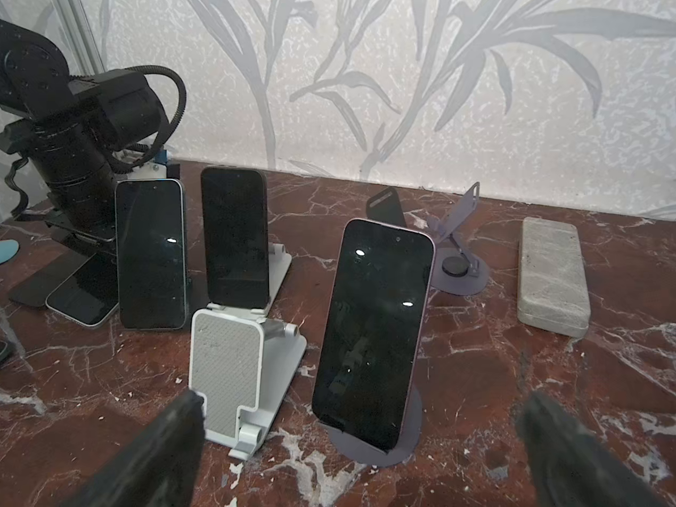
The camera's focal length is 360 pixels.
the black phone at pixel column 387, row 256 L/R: right
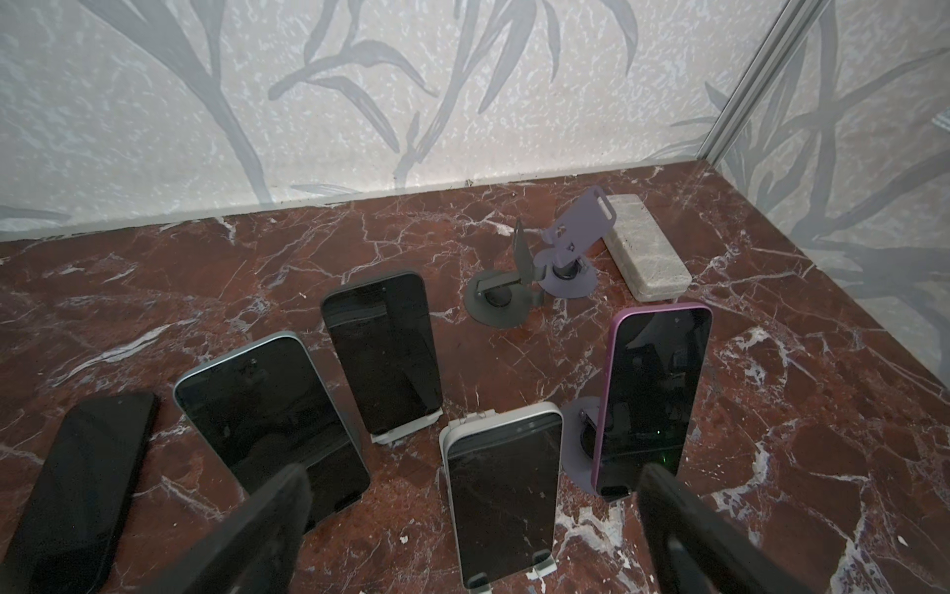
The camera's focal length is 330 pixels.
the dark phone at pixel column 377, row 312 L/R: left
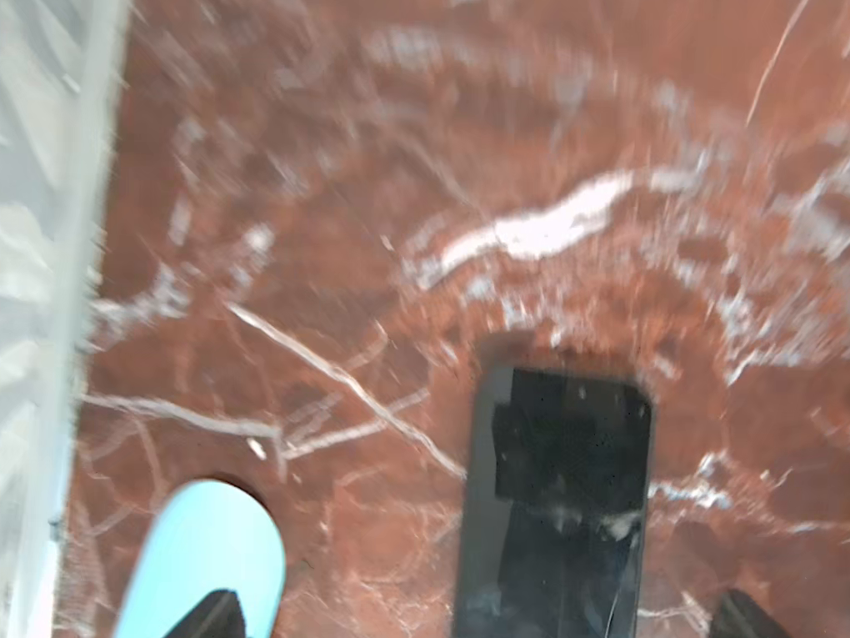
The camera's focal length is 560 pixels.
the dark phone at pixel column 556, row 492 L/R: right
